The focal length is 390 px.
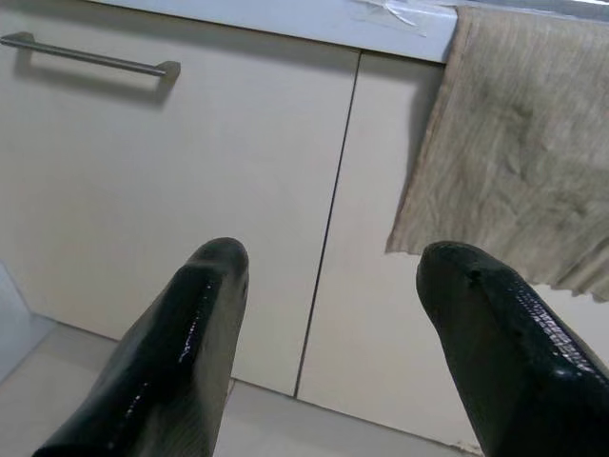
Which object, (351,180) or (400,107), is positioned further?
(351,180)

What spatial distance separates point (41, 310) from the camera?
2.842 ft

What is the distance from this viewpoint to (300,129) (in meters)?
0.419

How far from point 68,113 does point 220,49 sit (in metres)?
0.240

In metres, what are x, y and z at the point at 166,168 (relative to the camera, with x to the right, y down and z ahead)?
(-0.185, -0.076, 0.498)

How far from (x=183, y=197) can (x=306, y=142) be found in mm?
204

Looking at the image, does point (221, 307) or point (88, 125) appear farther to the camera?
point (88, 125)

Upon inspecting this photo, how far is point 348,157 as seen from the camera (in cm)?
42.6

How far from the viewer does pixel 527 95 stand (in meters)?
0.319

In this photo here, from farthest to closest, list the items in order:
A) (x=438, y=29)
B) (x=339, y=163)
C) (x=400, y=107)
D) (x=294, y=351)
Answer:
1. (x=294, y=351)
2. (x=339, y=163)
3. (x=400, y=107)
4. (x=438, y=29)

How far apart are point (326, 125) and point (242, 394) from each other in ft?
2.200

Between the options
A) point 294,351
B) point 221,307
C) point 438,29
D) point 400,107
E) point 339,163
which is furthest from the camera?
point 294,351

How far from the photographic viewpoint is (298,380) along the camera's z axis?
774 mm

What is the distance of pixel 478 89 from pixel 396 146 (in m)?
0.098

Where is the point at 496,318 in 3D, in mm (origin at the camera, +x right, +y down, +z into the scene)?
(34, 16, 67)

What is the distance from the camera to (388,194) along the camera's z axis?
1.451ft

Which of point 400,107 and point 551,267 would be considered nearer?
point 400,107

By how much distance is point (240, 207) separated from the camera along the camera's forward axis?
510 millimetres

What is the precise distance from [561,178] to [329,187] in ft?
0.769

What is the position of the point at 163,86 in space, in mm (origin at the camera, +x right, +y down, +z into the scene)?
(-160, -156, 423)

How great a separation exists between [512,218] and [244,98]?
31.5 centimetres

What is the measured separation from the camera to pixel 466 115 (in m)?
0.346

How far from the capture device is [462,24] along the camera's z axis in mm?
311
